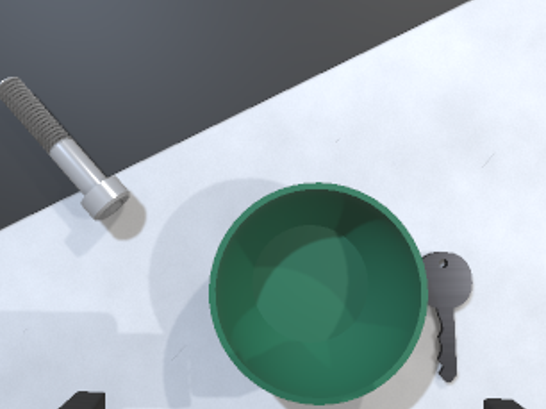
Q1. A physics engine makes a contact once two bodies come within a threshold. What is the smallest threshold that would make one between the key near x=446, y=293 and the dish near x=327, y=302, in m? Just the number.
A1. 0.014

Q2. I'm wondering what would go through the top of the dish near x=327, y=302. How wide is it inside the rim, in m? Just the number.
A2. 0.077

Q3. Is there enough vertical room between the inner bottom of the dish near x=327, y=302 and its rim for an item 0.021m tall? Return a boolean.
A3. true

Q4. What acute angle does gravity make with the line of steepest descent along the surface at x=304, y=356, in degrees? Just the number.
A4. 34

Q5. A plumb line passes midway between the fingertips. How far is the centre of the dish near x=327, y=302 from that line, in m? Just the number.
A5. 0.032

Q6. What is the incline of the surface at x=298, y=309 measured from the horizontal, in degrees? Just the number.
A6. 0

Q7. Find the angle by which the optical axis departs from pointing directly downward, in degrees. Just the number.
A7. 3

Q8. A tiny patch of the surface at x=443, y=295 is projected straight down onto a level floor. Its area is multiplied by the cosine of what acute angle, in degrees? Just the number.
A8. 0

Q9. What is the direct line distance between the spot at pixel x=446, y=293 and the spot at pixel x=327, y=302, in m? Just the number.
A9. 0.051

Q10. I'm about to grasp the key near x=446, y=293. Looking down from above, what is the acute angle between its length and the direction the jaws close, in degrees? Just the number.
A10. 79

